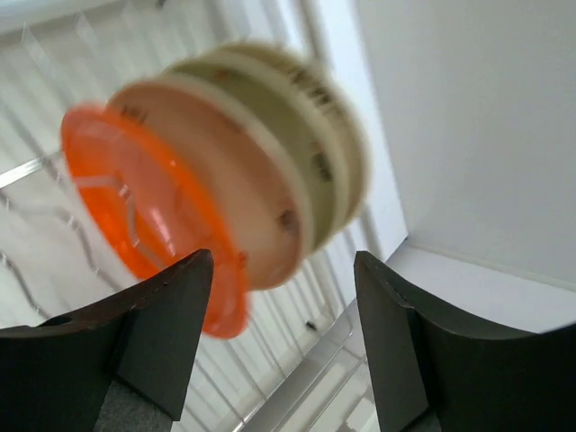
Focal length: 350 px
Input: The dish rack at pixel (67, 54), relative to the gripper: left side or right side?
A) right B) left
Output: B
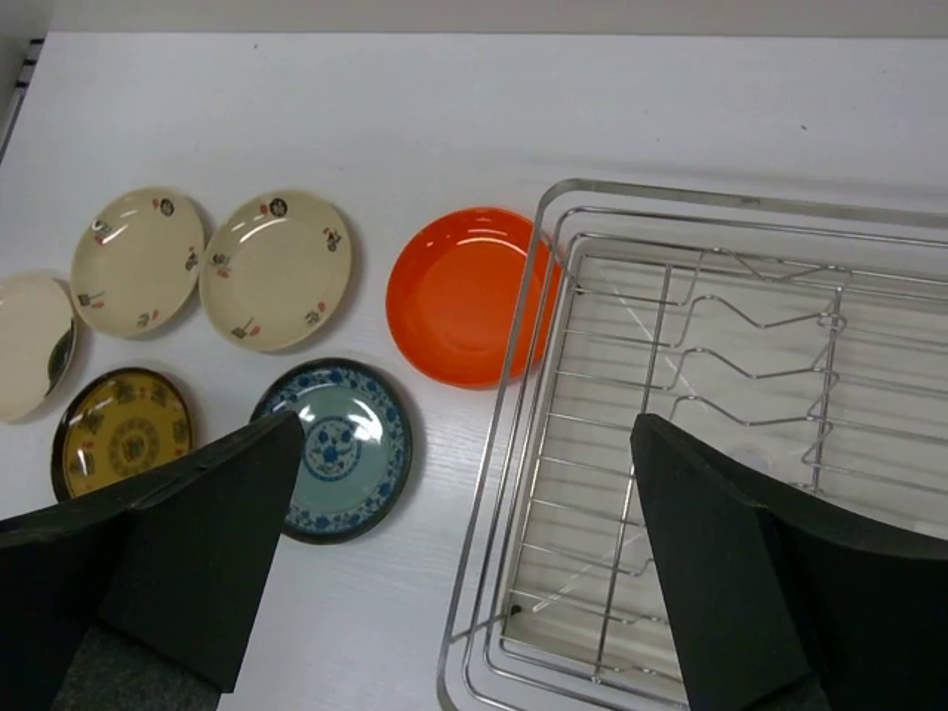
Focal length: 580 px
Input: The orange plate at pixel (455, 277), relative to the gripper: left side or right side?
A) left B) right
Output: A
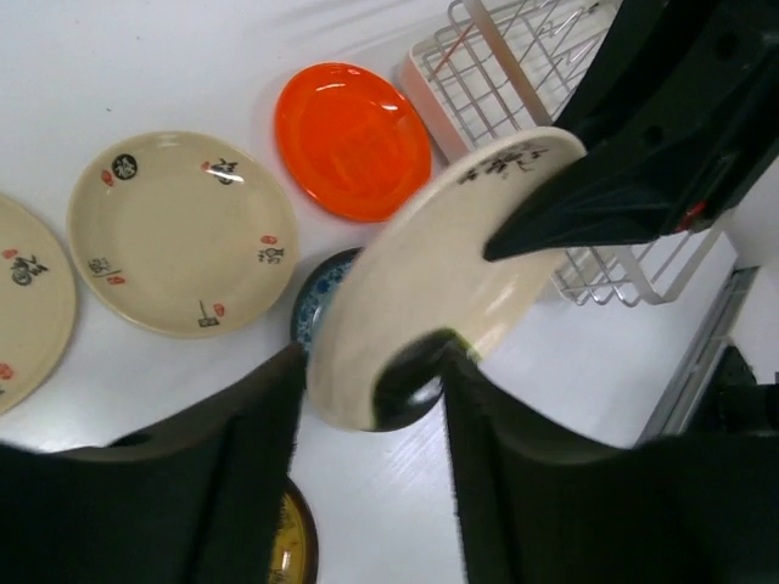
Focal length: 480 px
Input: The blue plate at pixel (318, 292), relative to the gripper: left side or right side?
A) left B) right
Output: A
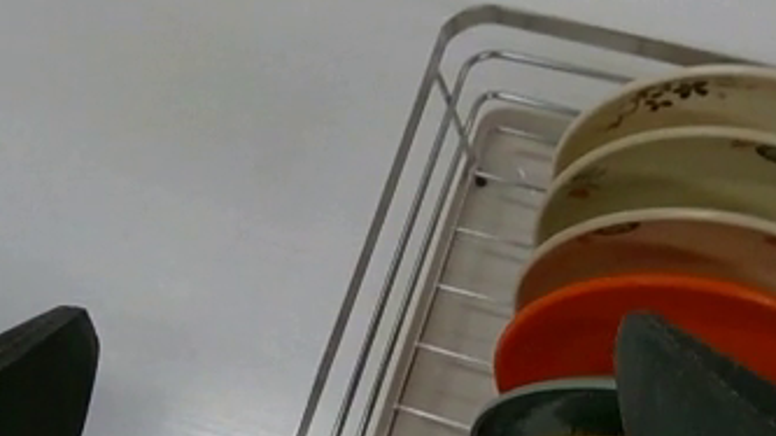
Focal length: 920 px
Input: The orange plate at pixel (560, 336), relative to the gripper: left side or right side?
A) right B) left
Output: A
